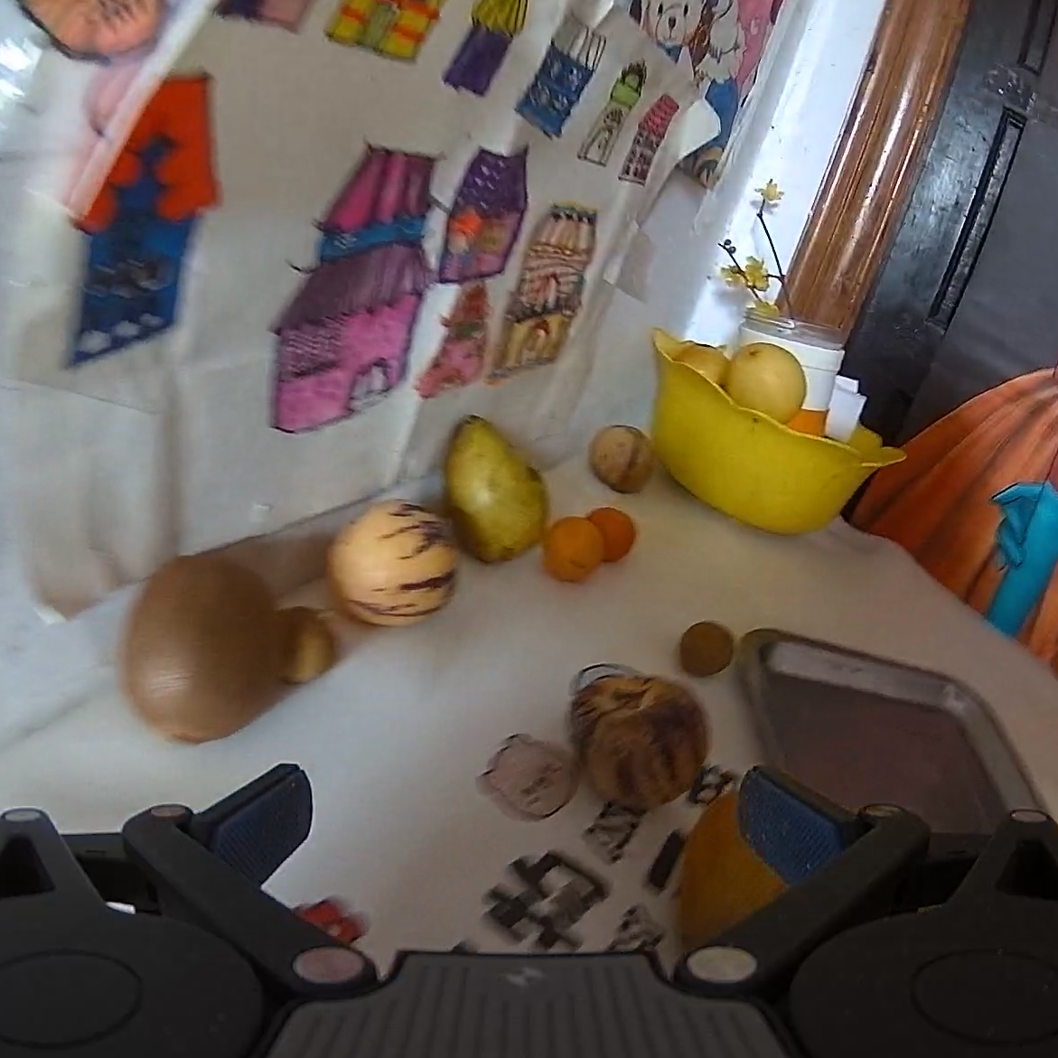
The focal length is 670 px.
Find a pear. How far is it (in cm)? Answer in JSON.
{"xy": [494, 493], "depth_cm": 32.0}
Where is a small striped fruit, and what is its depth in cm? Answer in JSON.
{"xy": [621, 459], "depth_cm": 45.9}
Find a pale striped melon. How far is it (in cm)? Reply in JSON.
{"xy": [393, 566], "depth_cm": 25.6}
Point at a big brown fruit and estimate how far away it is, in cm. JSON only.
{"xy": [194, 651], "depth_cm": 18.6}
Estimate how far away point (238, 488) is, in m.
0.22
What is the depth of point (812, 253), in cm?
49.9
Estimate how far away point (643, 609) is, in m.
0.36
